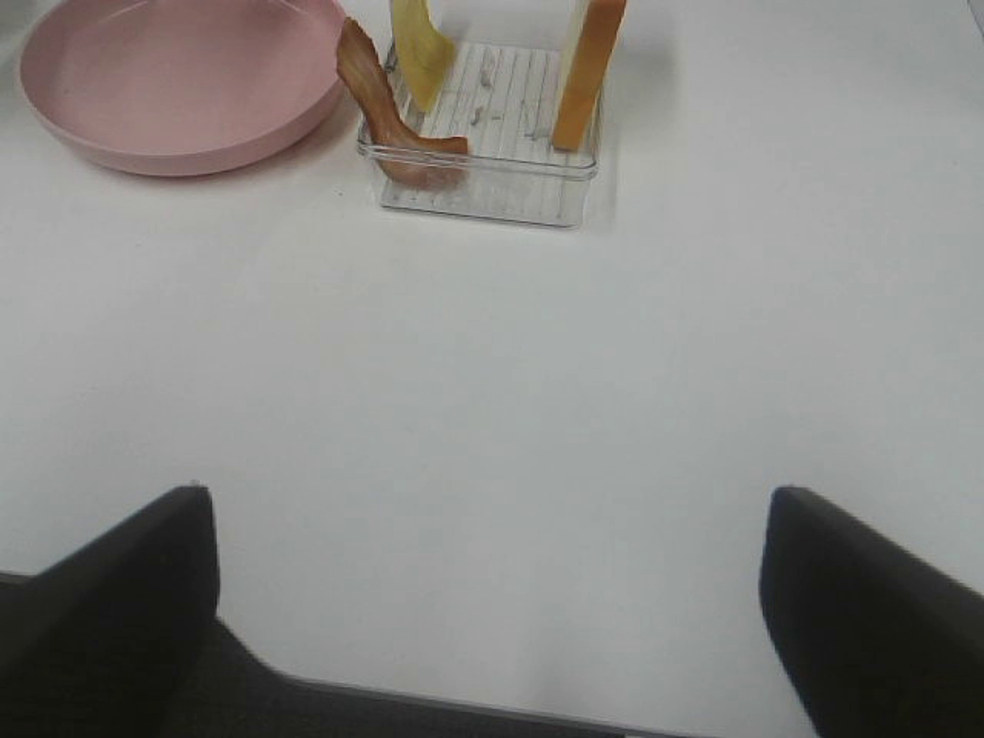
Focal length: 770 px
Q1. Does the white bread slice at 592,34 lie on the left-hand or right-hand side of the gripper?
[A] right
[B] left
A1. A

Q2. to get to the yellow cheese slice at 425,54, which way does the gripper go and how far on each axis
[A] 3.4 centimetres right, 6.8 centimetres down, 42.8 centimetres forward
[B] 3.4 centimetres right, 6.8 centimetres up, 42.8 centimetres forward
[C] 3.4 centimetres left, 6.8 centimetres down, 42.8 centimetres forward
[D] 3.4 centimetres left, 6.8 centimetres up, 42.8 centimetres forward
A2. D

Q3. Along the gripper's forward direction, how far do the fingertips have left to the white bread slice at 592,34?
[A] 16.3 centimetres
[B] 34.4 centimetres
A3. B

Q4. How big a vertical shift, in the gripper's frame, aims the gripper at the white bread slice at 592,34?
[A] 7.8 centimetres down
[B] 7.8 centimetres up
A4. B

